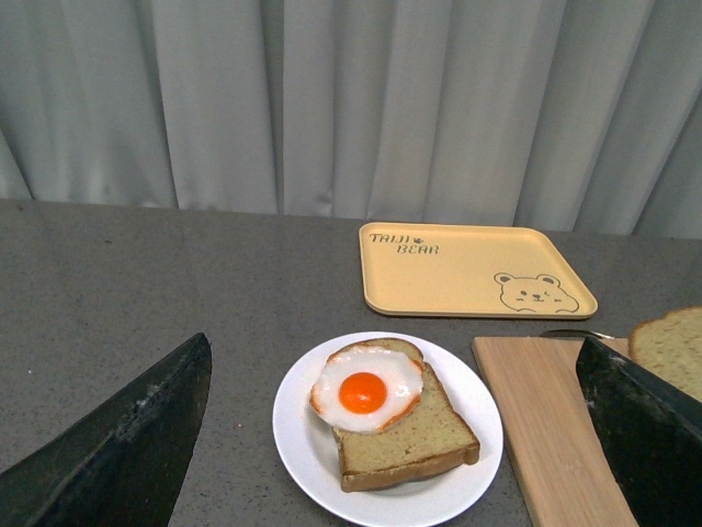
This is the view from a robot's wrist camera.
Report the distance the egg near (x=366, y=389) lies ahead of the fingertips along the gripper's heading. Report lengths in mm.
Close to 188 mm.
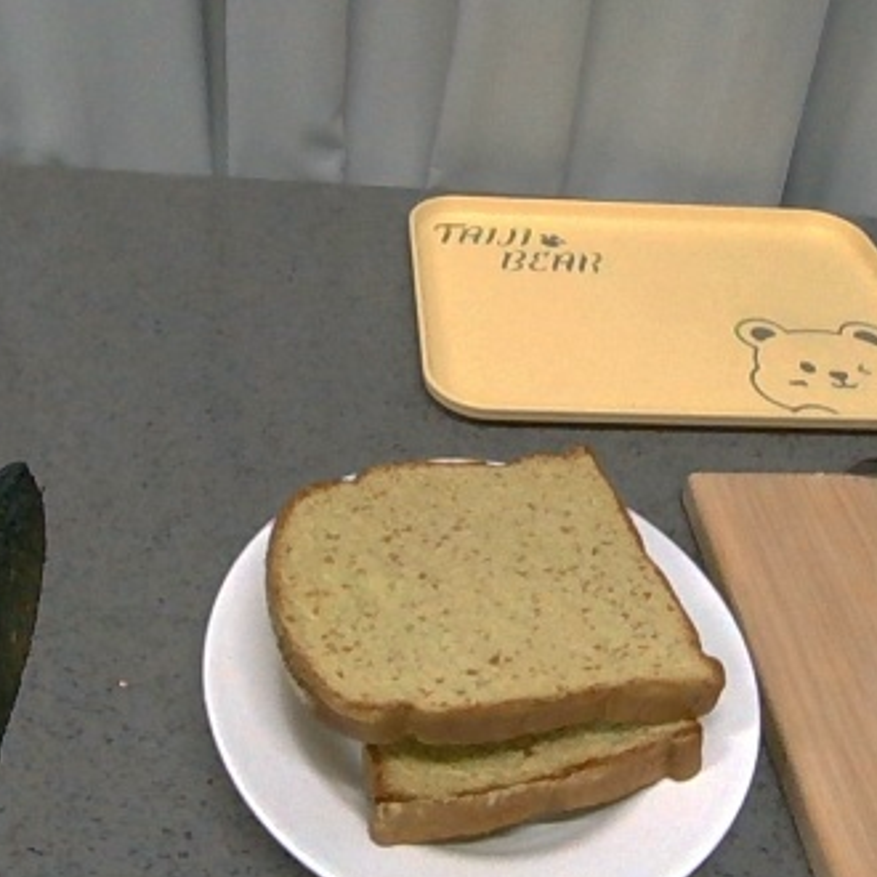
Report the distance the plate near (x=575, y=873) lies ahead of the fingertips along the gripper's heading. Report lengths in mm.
Close to 115 mm.
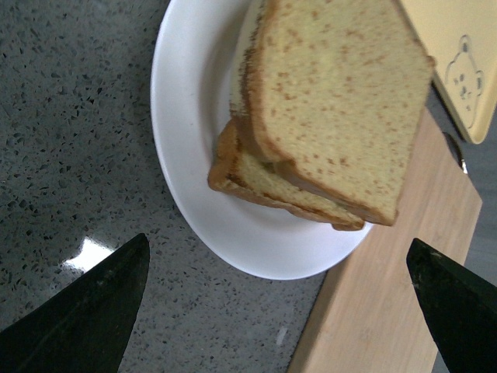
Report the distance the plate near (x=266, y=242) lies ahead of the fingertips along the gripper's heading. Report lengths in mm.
Close to 62 mm.
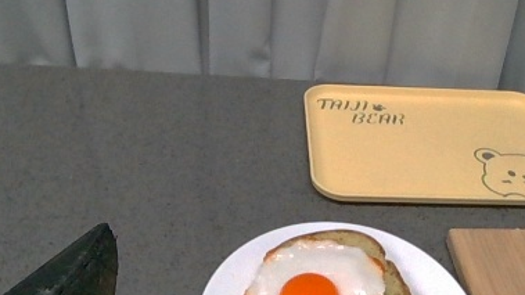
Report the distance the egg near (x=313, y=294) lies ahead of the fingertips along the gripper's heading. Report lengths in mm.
Close to 189 mm.
